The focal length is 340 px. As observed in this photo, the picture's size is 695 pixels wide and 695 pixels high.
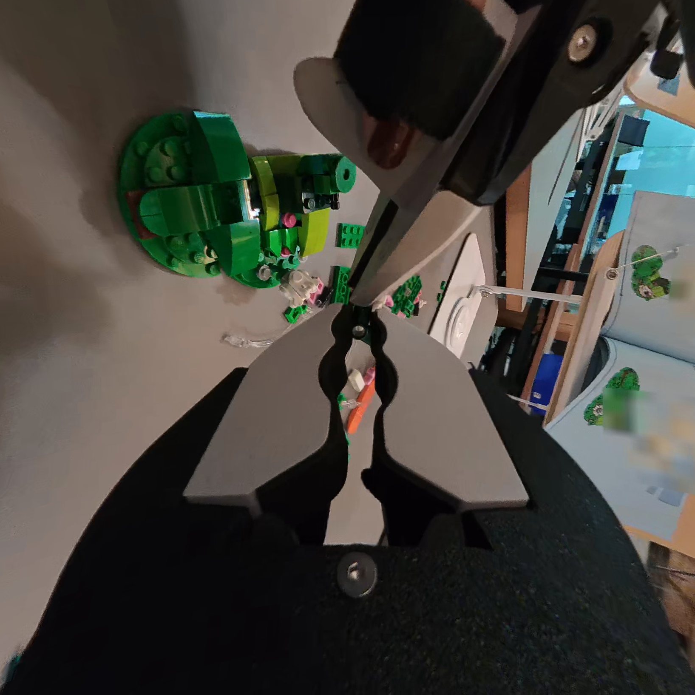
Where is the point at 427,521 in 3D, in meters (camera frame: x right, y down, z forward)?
(0.016, 0.034, 0.069)

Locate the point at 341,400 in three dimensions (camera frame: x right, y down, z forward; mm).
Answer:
(-4, 42, 283)

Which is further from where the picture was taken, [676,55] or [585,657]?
[676,55]

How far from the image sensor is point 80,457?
141mm

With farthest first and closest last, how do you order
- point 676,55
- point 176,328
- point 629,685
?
point 676,55 → point 176,328 → point 629,685

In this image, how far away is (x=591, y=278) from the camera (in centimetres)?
39.8

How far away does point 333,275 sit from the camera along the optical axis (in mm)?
238

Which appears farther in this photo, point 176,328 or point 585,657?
point 176,328

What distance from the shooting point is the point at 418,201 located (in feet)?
0.32

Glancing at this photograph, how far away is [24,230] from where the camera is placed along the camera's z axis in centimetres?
10.8

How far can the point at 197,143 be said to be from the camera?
0.430 feet

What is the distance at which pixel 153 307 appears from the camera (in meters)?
0.15

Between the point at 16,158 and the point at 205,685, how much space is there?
0.14 metres

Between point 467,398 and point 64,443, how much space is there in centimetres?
14.7

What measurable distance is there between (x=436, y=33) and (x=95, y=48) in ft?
0.36

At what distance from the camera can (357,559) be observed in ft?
0.17

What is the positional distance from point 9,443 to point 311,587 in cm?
13.0

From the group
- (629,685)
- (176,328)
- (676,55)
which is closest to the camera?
(629,685)

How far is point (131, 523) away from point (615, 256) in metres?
0.51

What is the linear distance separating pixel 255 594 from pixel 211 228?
0.14 metres

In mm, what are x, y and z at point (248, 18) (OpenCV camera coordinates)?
(-41, -140, 142)

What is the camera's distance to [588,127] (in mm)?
781

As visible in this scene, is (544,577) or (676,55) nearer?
(544,577)
